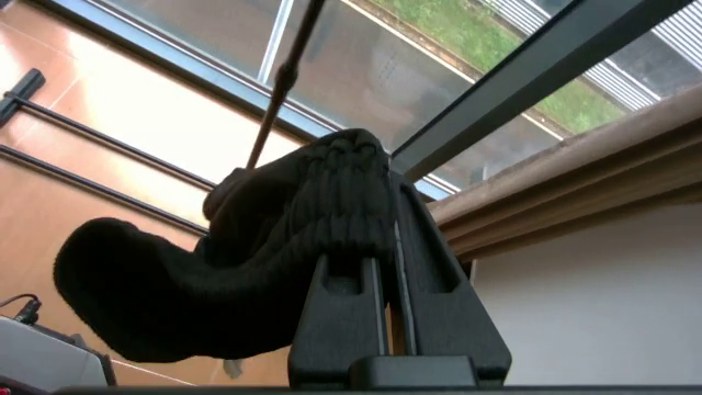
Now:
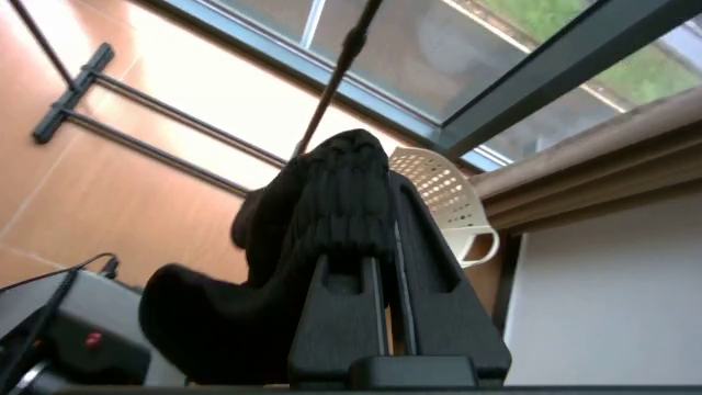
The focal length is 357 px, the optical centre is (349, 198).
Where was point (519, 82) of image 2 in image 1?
[463, 113]
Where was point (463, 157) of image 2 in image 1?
[417, 185]
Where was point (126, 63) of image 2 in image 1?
[58, 90]
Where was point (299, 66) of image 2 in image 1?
[248, 96]
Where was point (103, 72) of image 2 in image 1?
[30, 100]
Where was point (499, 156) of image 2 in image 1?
[448, 184]
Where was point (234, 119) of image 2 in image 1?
[179, 149]
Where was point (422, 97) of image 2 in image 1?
[374, 126]
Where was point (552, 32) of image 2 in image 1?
[491, 66]
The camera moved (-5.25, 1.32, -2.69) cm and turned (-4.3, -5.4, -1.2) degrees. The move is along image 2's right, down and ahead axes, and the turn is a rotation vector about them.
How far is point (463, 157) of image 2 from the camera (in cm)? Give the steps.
In image 1: (417, 185)
Lens distortion: small
Without the rotation = (417, 185) rotated by (4.3, 5.4, 1.2) degrees = (454, 159)
Parallax in x = 454 - 463 = -9 px, too small to triangulate
Estimated depth ≈ 152.6 cm
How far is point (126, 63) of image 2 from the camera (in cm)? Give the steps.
In image 1: (58, 90)
Lens distortion: small
Without the rotation = (58, 90) rotated by (4.3, 5.4, 1.2) degrees = (106, 63)
Parallax in x = 106 - 126 = -20 px
Pixels from centre = 106 - 349 = -243 px
Depth = (focal length × move right - pixels from centre × move ahead) / parallax = (357 × (-5.25) - (-243) × (-2.69)) / (-20) = (-1874.25 - 653.67) / (-20) = -2527.92 / (-20) = 126.4 cm
